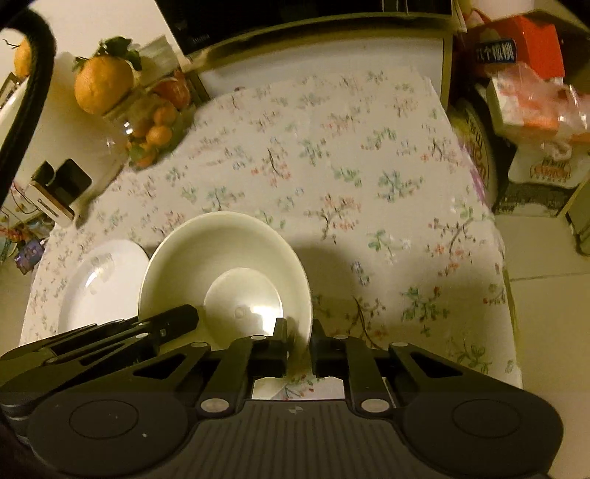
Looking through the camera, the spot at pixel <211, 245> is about 16 cm away.
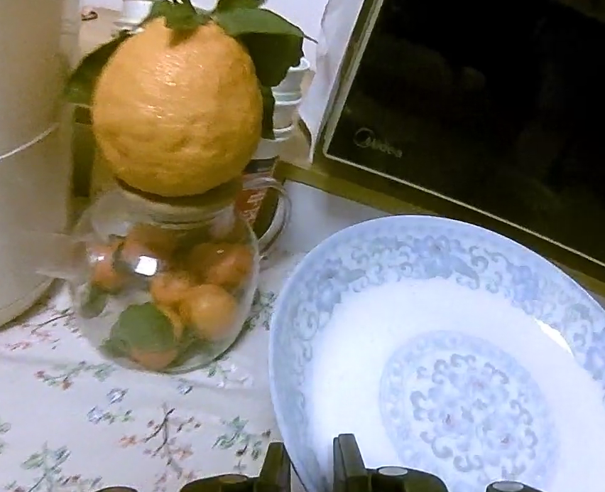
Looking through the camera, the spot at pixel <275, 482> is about 10 cm away.
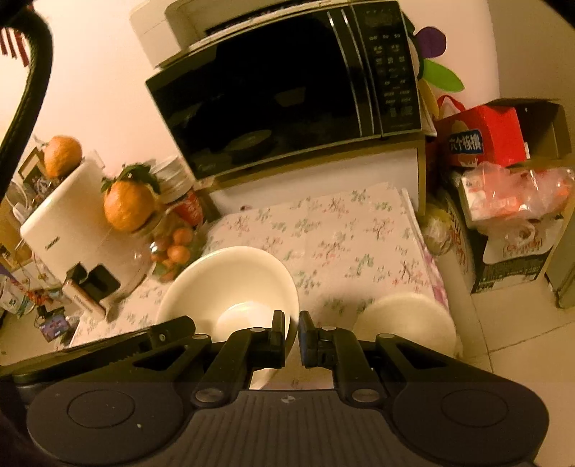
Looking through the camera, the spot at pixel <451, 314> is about 57 cm away.
